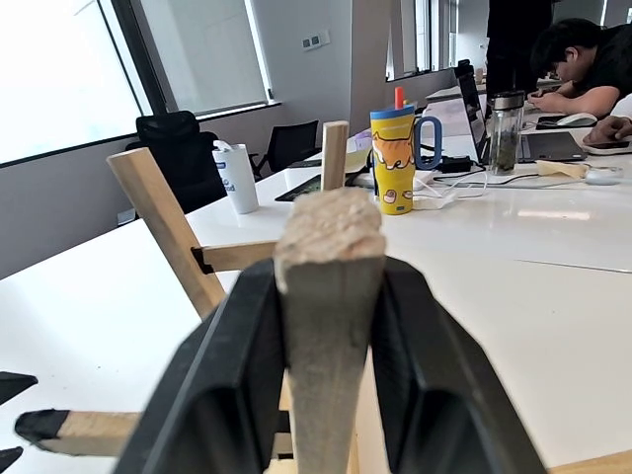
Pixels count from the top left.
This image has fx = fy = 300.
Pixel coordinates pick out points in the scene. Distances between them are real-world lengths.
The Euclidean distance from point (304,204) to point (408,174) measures 55.8cm.
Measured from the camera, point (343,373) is 8.4cm away.
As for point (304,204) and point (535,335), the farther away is point (535,335).
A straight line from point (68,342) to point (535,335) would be 58.5cm long.
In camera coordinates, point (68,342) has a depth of 42.2cm.
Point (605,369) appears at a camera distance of 25.7cm.
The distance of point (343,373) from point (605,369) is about 30.4cm.
